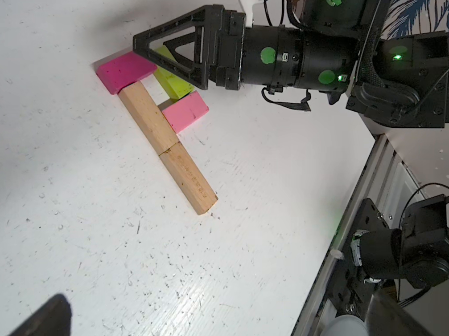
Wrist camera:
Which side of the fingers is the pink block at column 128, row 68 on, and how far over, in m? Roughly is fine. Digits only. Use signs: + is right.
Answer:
-0.10
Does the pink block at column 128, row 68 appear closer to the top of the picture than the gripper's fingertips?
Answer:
yes
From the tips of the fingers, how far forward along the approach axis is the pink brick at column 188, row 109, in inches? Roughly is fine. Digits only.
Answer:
10
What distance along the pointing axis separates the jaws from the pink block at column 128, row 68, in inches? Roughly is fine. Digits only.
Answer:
10
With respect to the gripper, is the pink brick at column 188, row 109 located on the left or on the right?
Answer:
left
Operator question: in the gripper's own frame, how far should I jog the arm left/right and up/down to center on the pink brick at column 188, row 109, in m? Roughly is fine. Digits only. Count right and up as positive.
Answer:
[-0.03, -0.05]
